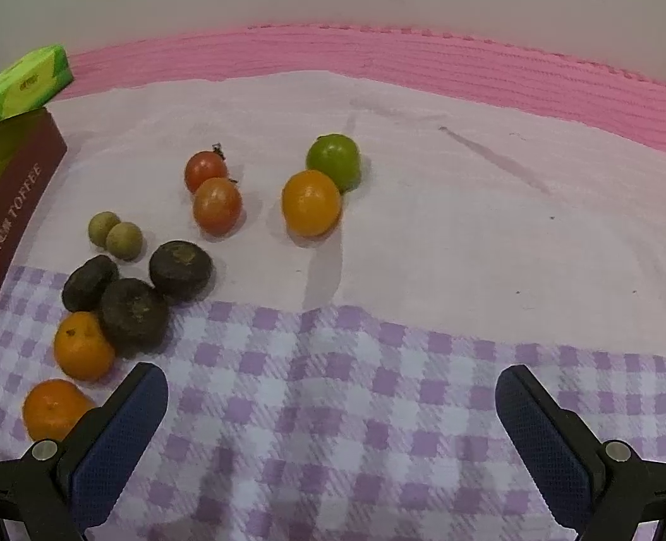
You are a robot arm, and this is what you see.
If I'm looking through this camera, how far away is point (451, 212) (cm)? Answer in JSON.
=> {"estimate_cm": 24.4}
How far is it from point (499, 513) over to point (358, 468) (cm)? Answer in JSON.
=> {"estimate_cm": 7.4}
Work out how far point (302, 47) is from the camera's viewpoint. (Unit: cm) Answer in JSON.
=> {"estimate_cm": 38.9}
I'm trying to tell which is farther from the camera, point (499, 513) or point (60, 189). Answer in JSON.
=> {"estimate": "point (60, 189)"}
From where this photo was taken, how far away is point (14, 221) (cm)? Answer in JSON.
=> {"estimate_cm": 23.9}
